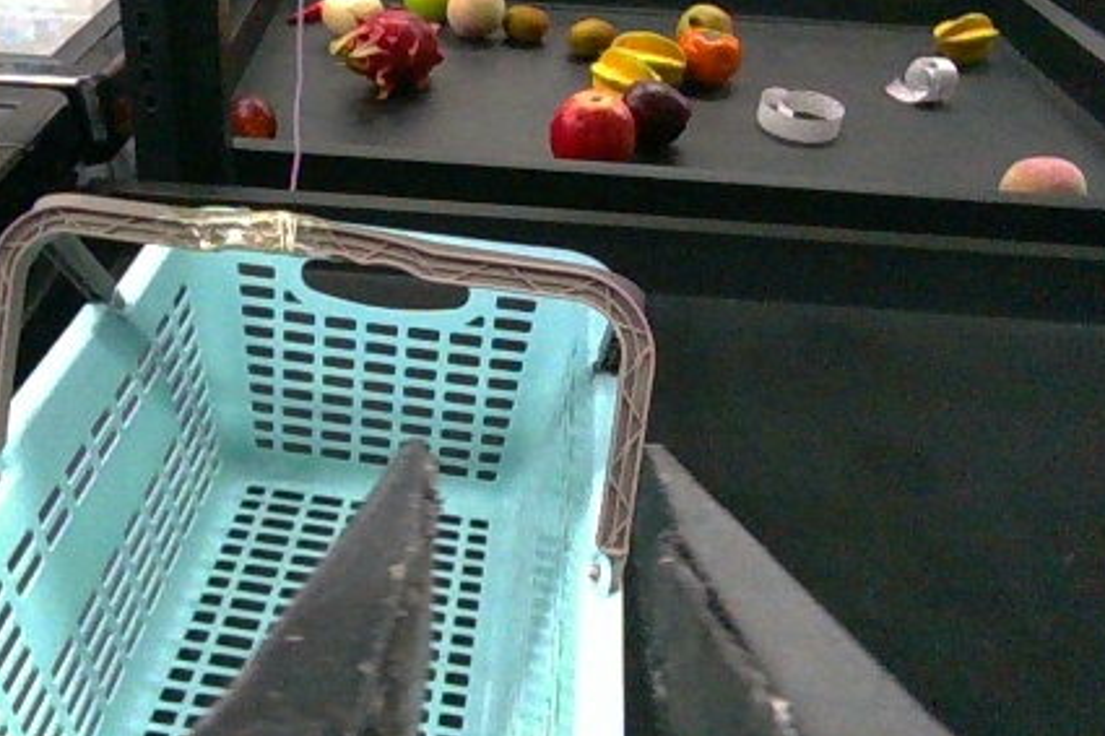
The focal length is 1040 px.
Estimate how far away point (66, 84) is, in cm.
92.7
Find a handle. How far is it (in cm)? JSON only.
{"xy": [68, 219], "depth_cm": 44.0}
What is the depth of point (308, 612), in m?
0.074
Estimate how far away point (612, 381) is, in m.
0.526
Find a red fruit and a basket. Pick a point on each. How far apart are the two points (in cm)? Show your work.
Red fruit: at (594, 128), depth: about 115.1 cm
Basket: at (172, 472), depth: about 64.2 cm
Gap across the image: about 44.5 cm
Depth gap = 115.1 - 64.2 = 50.9 cm
Straight-line distance = sqrt(gap across the image^2 + depth gap^2) = sqrt(44.5^2 + 50.9^2) = 67.6 cm
